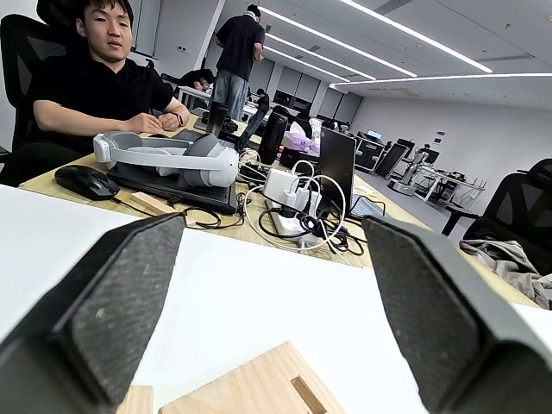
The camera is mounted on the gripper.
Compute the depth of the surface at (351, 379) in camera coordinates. Roughly 287 mm.
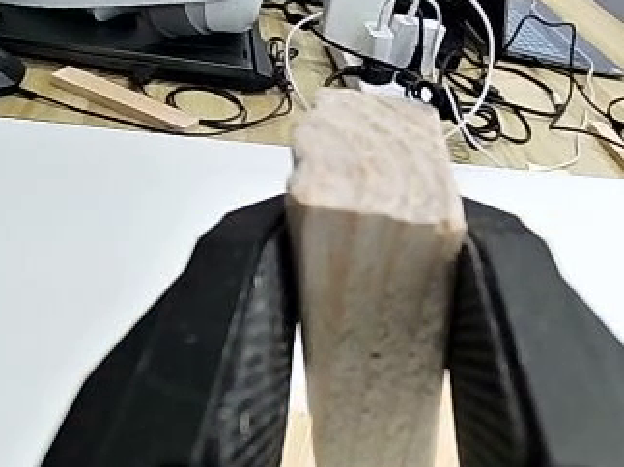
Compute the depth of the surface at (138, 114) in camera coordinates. Roughly 522 mm.
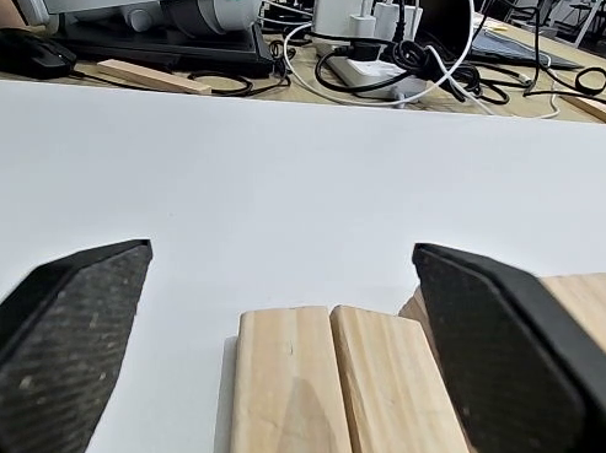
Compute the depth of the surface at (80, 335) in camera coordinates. Roughly 64 mm.
